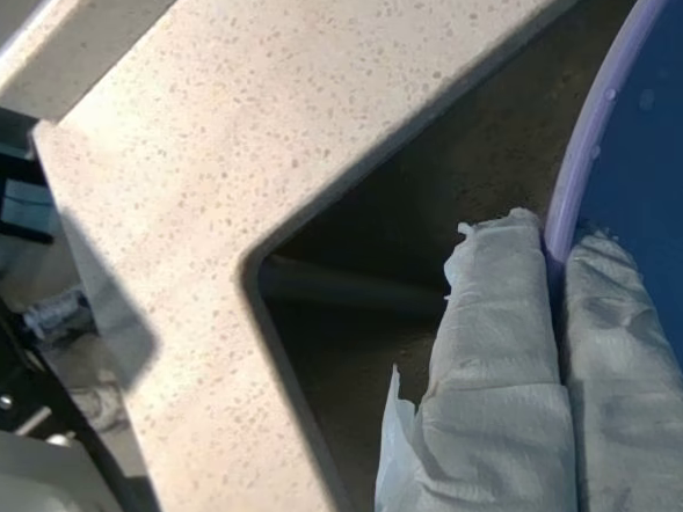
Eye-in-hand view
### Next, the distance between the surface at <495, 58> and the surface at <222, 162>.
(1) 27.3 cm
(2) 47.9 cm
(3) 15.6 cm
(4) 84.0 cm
3

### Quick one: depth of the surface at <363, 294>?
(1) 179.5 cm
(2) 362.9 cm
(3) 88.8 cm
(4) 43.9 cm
4

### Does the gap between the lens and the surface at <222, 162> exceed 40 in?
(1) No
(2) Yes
1

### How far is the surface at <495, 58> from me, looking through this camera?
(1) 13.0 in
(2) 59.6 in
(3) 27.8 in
1

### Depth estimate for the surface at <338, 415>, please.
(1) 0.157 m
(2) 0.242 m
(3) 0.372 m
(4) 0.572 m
3

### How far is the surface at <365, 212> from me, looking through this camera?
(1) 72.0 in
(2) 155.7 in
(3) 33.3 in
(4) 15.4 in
4

